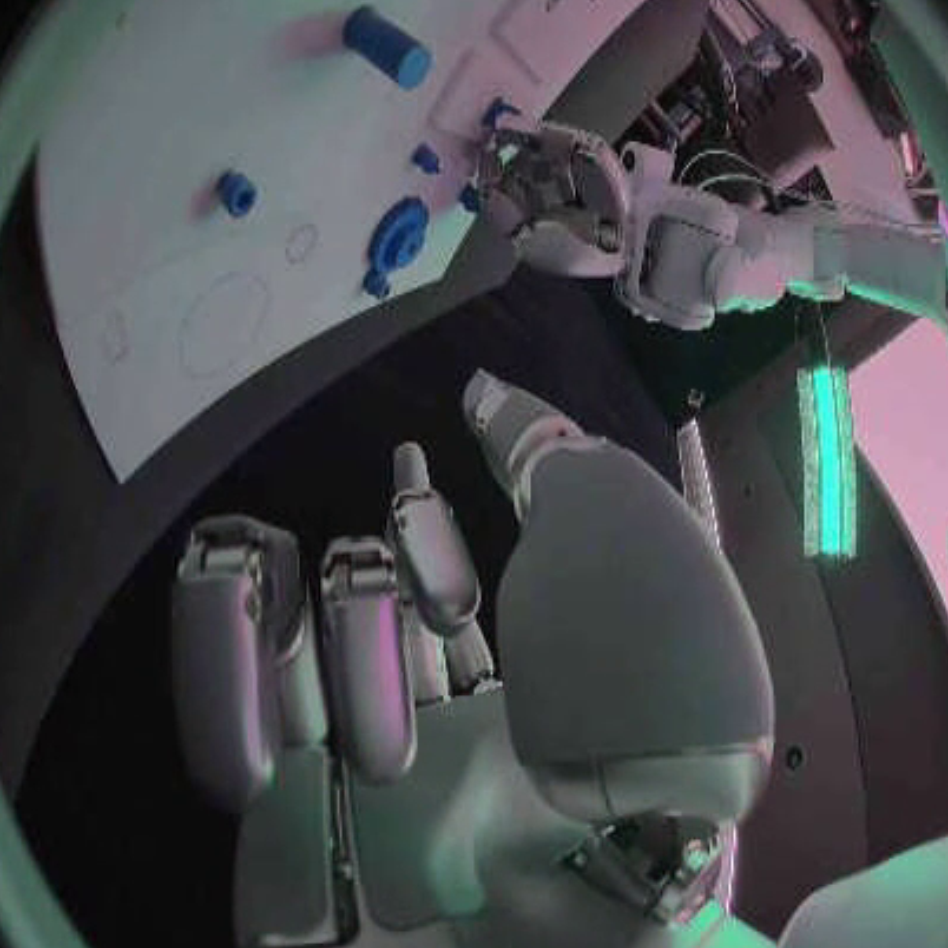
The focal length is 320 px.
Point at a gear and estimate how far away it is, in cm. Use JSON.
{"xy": [397, 234], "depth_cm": 21.0}
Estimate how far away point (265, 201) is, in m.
0.103
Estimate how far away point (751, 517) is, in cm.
156.5
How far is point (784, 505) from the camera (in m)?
1.393
